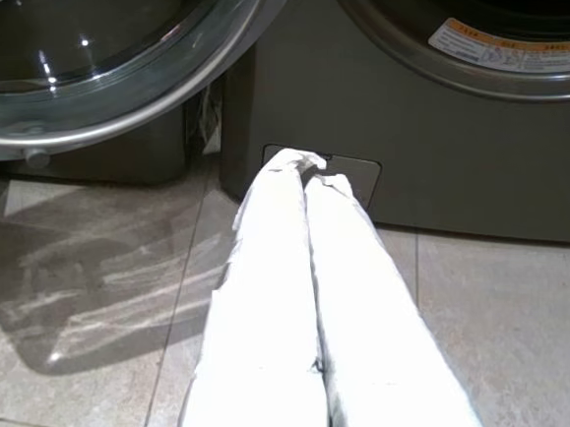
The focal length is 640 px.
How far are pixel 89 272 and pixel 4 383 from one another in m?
0.19

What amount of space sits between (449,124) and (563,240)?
32.0cm

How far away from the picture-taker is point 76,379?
2.670 feet

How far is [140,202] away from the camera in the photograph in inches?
39.27

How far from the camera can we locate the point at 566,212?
0.96 m

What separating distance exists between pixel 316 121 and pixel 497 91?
0.728 ft

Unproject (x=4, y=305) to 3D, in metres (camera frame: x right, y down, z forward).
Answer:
(-0.389, 0.127, 0.865)

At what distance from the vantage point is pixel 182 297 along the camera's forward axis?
0.90 meters

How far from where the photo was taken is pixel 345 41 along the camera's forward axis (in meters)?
0.75

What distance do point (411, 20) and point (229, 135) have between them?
0.29 metres

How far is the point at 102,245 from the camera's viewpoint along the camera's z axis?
0.94 meters

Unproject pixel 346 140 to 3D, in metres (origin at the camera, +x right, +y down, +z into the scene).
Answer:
(0.078, -0.097, 0.868)

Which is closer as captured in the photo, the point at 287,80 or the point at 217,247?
the point at 287,80

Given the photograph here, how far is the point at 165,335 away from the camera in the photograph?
866 mm

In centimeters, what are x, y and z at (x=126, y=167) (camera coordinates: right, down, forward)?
(-24.2, -6.9, 96.4)

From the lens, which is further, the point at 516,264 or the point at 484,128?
the point at 516,264

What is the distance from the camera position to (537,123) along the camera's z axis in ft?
2.71

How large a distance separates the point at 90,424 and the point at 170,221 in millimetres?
326

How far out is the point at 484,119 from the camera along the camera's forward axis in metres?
0.82

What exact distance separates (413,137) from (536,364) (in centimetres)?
35.6

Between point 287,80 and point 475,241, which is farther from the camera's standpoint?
point 475,241
